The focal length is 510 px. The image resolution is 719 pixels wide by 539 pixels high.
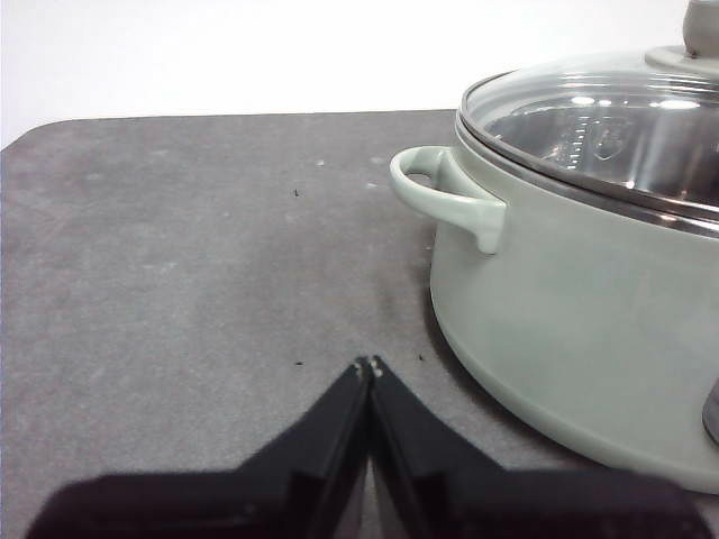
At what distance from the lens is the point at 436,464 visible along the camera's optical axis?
8.0 centimetres

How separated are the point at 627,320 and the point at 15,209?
1.678ft

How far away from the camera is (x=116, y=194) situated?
0.498m

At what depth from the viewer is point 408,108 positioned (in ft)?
2.478

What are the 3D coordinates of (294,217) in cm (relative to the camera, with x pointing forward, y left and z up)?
(46.1, 6.6, 4.8)

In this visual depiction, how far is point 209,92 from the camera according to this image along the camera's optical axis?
70.9cm

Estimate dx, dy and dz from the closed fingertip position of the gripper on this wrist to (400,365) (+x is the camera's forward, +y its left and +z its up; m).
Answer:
(0.172, -0.020, -0.030)

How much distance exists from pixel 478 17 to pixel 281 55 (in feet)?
0.896

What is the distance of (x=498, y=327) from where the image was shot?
0.236 meters

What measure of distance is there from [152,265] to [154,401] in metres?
0.144

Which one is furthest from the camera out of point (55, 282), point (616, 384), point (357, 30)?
point (357, 30)

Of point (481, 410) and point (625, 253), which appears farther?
point (481, 410)

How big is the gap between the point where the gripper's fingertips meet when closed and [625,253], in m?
0.107

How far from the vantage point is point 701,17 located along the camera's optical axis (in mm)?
220

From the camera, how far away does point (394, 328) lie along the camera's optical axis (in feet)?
1.092

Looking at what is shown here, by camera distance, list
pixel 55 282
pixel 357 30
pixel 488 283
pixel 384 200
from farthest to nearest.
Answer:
1. pixel 357 30
2. pixel 384 200
3. pixel 55 282
4. pixel 488 283

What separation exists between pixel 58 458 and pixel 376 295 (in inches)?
8.15

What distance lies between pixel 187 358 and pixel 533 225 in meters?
0.216

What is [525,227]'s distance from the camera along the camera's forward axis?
0.675 feet

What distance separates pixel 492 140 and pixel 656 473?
15.6 centimetres

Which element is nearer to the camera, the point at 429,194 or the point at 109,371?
the point at 429,194

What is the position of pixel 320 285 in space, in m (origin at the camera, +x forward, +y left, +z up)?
(0.372, 0.035, -0.011)

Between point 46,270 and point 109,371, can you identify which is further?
point 46,270

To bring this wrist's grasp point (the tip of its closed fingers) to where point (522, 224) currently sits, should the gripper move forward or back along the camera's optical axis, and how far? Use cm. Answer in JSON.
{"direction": "forward", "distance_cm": 7.4}

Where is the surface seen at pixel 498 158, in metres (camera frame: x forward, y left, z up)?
(0.215, -0.055, 0.047)

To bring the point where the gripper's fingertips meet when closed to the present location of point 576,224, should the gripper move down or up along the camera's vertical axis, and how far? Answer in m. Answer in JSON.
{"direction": "up", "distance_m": 0.044}

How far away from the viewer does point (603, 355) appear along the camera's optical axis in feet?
0.661
